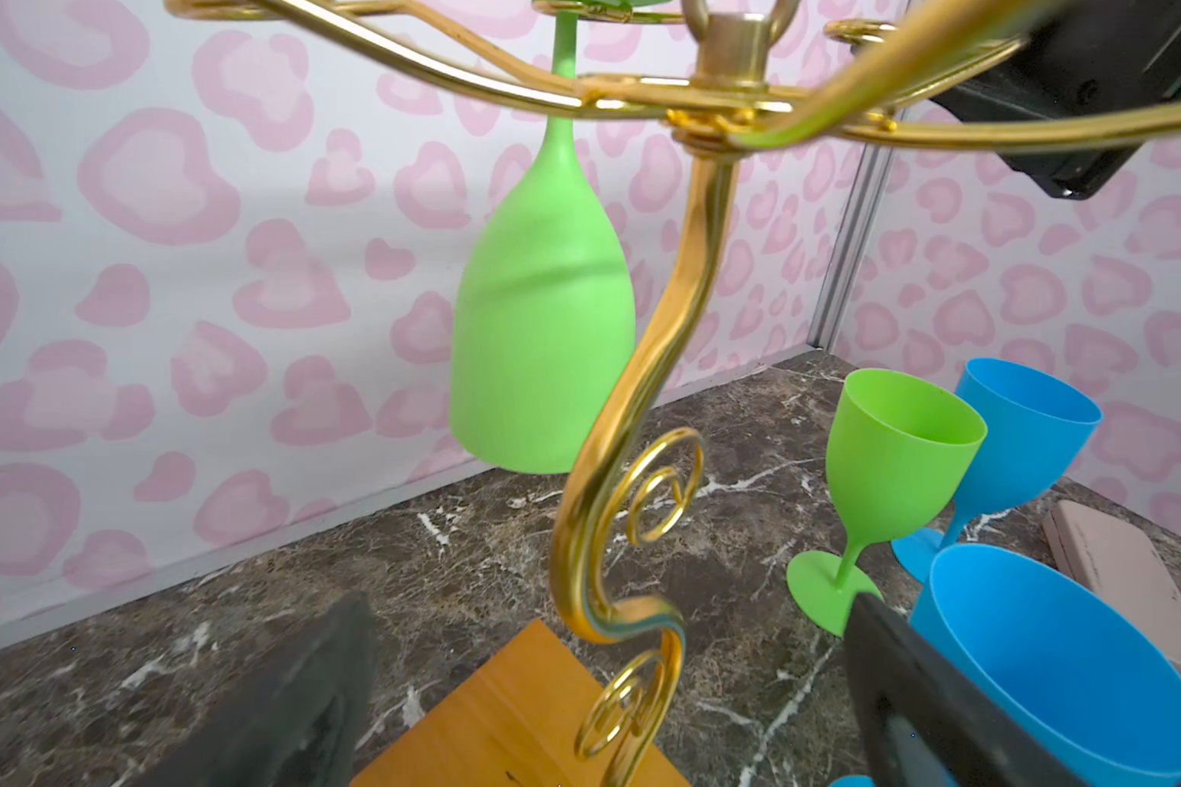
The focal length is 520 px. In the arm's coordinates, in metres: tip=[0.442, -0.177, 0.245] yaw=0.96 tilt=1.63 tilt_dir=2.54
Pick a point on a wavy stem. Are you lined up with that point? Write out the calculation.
Wavy stem: at (629, 424)
Spot straight below the gripper: below the image
Error right in the image ≈ 0.001 m
Error up in the image ≈ 0.024 m
Image right, in the arm's axes = (cos(yaw), sin(yaw)) = (cos(0.96), sin(0.96)) = (0.574, 0.819)
Image up, in the arm's axes = (-sin(yaw), cos(yaw)) = (-0.819, 0.574)
Move = error right × image right + error up × image up = 0.001 × (0.574, 0.819) + 0.024 × (-0.819, 0.574) = (-0.019, 0.015) m
Goal = tip + move = (0.442, -0.177) + (-0.019, 0.015) = (0.423, -0.162) m
Distance to move = √((-0.019)² + 0.015²) = 0.024 m
Lined up (within 0.02 m)? 0.024 ≥ 0.02, so no
